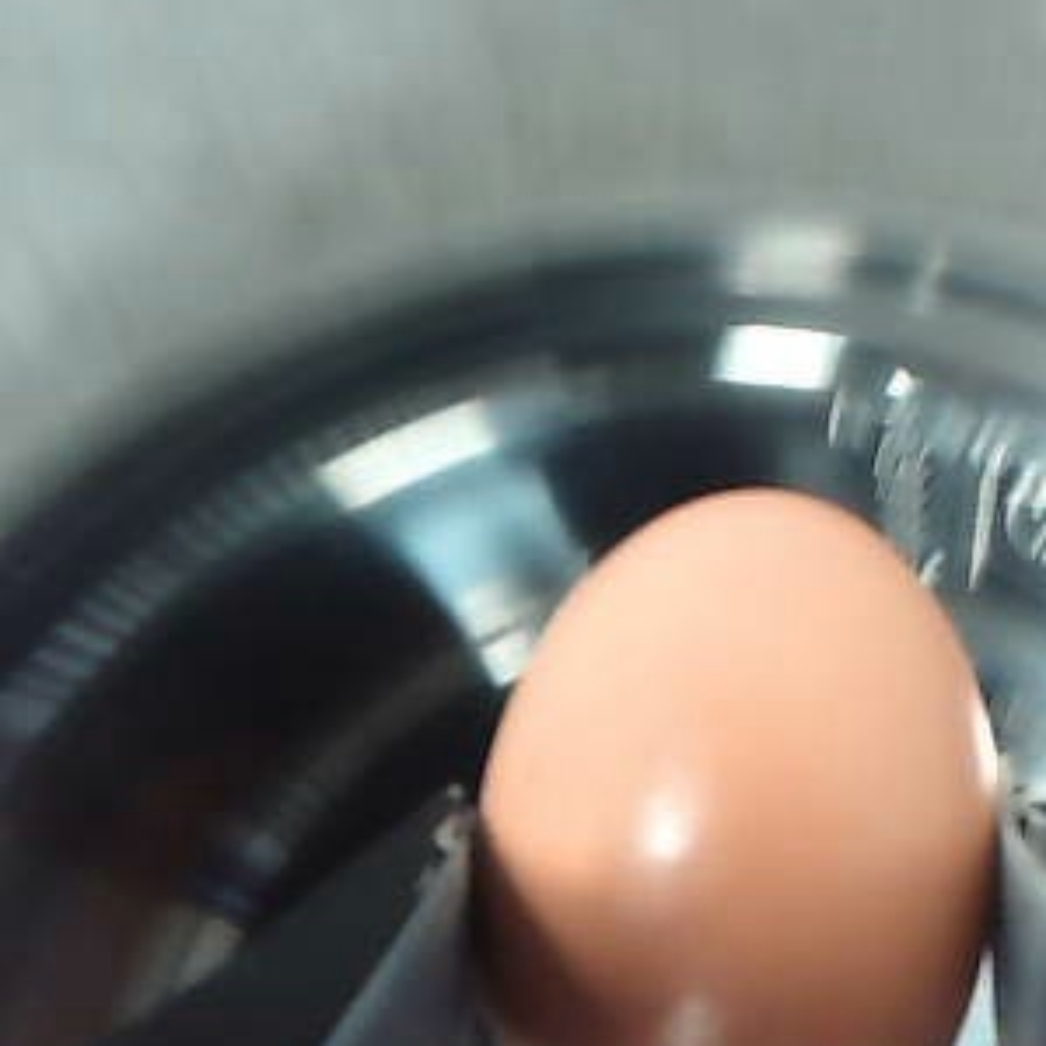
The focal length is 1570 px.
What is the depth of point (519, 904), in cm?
11.7
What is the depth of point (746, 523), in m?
0.13
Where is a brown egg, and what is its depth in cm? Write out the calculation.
Position in the image: (739, 774)
Edges: (482, 844), (992, 872)
Size in the image = sqrt((992 - 482)**2 + (872 - 844)**2) = 511 px
True size ~ 3.9 cm
Depth = focal length * true size / size in the image = 1570 * 3.9 / 511 = 12.0 cm
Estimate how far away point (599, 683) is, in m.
0.12
